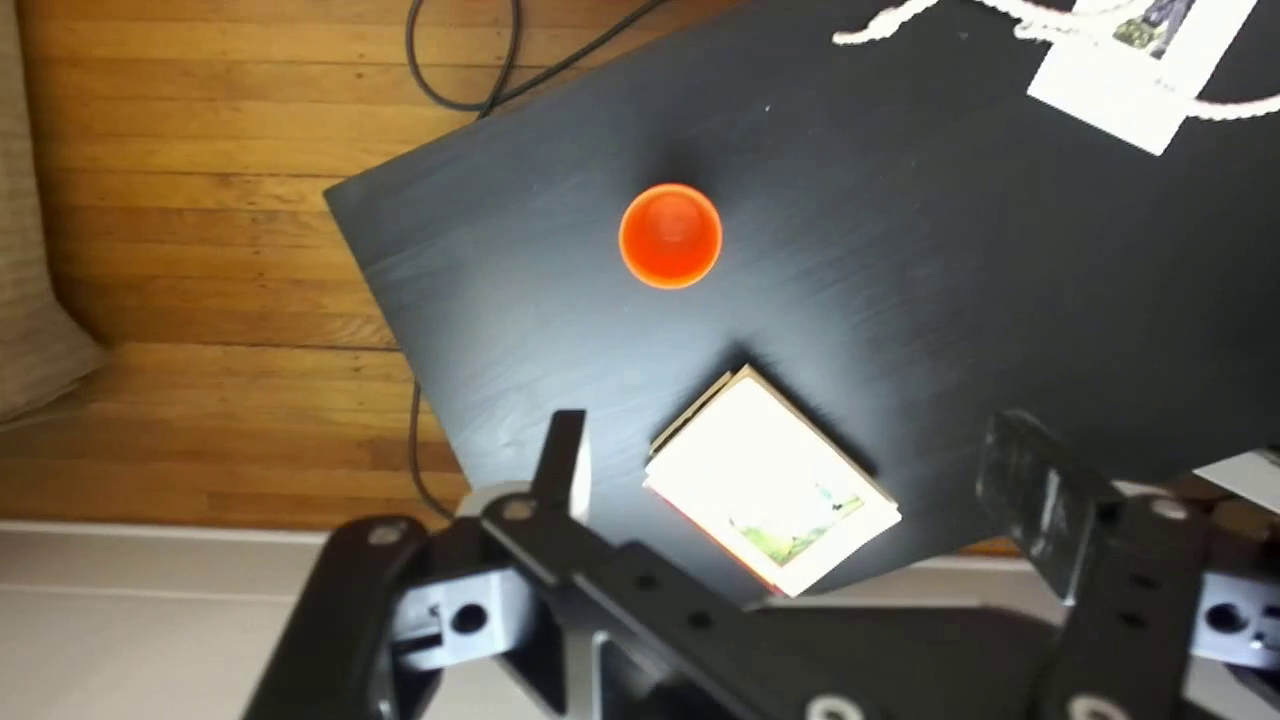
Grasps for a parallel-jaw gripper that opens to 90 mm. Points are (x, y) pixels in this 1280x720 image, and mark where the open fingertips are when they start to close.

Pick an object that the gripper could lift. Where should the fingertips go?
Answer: [[618, 256], [724, 255]]

